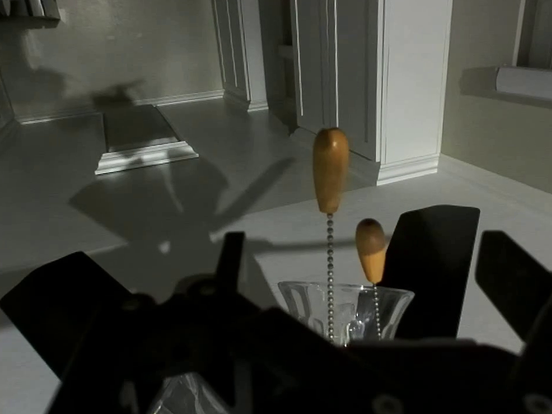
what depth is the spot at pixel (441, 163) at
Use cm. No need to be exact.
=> About 197 cm.
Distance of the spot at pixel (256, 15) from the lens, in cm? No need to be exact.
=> About 342 cm.
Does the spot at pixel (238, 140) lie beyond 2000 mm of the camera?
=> Yes.
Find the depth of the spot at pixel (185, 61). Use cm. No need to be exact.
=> About 398 cm.
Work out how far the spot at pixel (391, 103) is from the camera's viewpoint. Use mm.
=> About 1831 mm.
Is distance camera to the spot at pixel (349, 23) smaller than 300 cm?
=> Yes.
